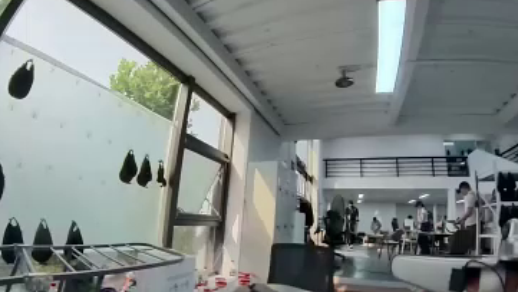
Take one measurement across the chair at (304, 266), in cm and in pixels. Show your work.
Actual span ≈ 48.3 cm
Edge pixels: (269, 262), (335, 270)
Span in pixels = √((335 - 269)² + (270 - 262)²) = 66 px
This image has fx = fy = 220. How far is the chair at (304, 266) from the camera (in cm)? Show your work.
Distance = focal length × actual span / span in pixels = 220 × 48.3 / 66 = 161.0 cm
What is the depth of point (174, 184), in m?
2.021
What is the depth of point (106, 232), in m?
1.479
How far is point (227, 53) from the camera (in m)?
2.156
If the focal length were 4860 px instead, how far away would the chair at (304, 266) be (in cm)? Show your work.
Distance = focal length × actual span / span in pixels = 4860 × 48.3 / 66 = 3556.6 cm
